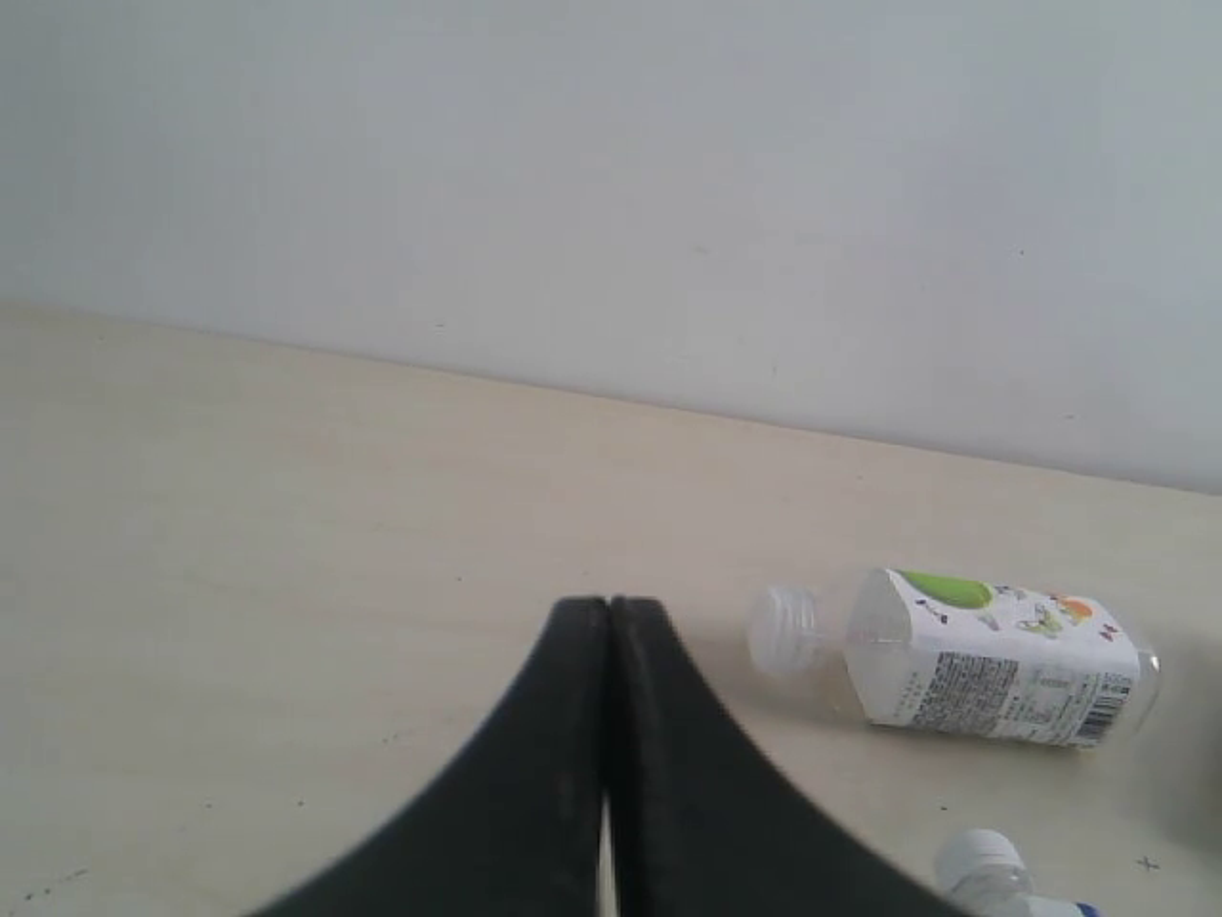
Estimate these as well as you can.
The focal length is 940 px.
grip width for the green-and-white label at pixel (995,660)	6.9 centimetres.
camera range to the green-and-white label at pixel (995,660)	41.5 centimetres.
